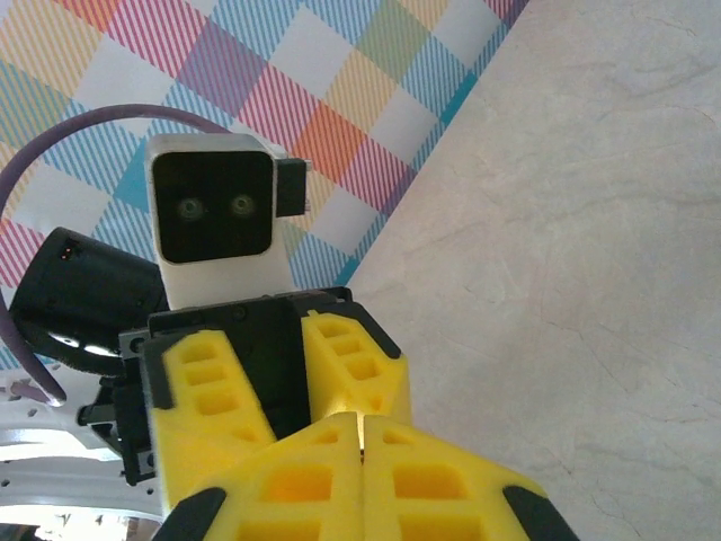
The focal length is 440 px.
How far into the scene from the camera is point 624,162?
1.218ft

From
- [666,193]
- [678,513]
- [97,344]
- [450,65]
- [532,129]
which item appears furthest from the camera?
[450,65]

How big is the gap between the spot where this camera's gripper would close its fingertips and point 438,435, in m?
0.340

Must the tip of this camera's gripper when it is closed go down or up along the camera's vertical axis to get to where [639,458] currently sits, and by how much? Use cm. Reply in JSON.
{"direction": "down", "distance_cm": 8.0}

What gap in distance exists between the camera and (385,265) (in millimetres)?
608

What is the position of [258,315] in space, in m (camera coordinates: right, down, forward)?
(-0.037, 0.016, 0.169)

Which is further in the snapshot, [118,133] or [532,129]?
[118,133]

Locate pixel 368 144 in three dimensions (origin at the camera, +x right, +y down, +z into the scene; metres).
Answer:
(0.021, -0.196, 0.681)

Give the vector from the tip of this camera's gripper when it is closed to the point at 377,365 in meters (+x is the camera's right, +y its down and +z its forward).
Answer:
(0.006, -0.006, 0.045)

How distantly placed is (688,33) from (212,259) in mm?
446

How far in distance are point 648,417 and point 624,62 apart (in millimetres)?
335

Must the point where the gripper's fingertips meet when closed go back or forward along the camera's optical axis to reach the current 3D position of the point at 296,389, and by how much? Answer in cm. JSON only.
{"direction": "forward", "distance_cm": 8.7}

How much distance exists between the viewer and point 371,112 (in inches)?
26.16

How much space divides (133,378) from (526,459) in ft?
0.929

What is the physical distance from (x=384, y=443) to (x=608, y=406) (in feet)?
0.926

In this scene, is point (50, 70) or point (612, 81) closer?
point (612, 81)

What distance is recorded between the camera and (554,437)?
1.041 feet

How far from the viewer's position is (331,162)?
0.671m

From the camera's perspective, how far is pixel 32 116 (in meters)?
0.527

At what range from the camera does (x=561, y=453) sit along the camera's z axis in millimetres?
309

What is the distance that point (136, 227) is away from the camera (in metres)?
0.607

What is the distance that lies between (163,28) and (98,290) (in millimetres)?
465

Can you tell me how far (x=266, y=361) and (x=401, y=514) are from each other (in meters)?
0.122

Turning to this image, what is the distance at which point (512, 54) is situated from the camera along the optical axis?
1.933 ft

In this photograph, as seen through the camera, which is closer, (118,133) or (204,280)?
(204,280)

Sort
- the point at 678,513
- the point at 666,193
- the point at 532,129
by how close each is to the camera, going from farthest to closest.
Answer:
the point at 532,129 → the point at 666,193 → the point at 678,513

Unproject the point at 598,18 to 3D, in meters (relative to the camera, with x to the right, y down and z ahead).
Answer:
(0.266, -0.277, 0.479)
